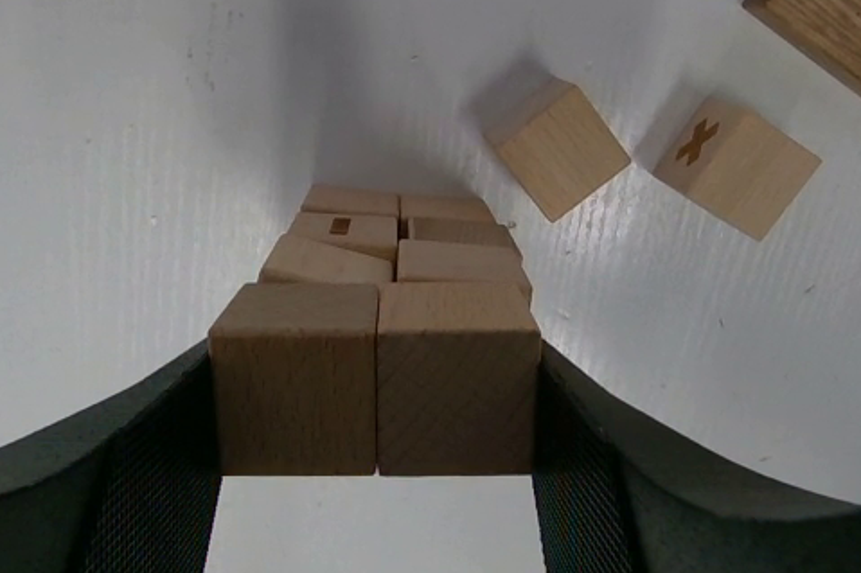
Of the tower or the darker oblong block located at <856, 11>, which one would someone be wrong to call the one on the right in this photo?
A) the tower
B) the darker oblong block
A) the tower
To help someone find the tower, should I tell them to look right of the plain cube located at <558, 148> in the image?
A) no
B) yes
A) no
If fog creeps into the image from the bottom edge, which of the darker oblong block located at <856, 11> or the tower is swallowed first?
A) the darker oblong block
B) the tower
B) the tower
If your eyes travel up the frame, which of the darker oblong block located at <856, 11> or the plain cube located at <558, 148> is the final one they meet?
A) the darker oblong block
B) the plain cube
A) the darker oblong block
Would the claim 'the darker oblong block located at <856, 11> sits to the left of the plain cube located at <558, 148> from the camera's view' be accurate?
A) yes
B) no
B) no
If the image were displayed upside down on a monitor, which of the tower or the plain cube located at <558, 148> would a viewer see further up the screen?
A) the plain cube
B) the tower
B) the tower
